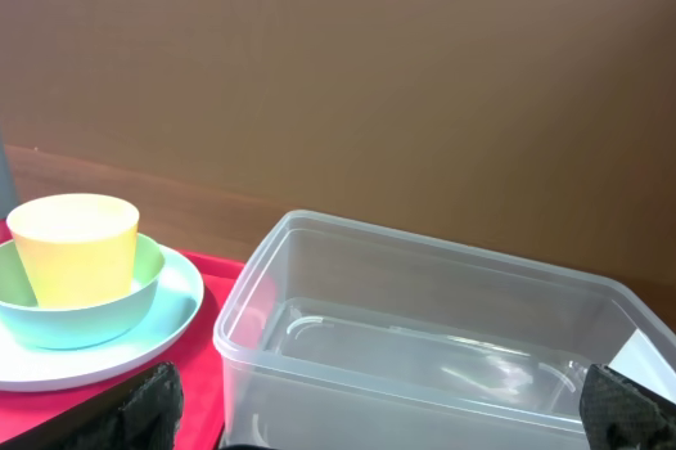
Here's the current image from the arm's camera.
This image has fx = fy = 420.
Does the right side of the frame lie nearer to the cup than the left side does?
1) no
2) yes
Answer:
1)
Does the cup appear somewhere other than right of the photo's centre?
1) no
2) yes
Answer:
2)
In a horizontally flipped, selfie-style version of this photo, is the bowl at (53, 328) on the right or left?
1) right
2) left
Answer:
1)
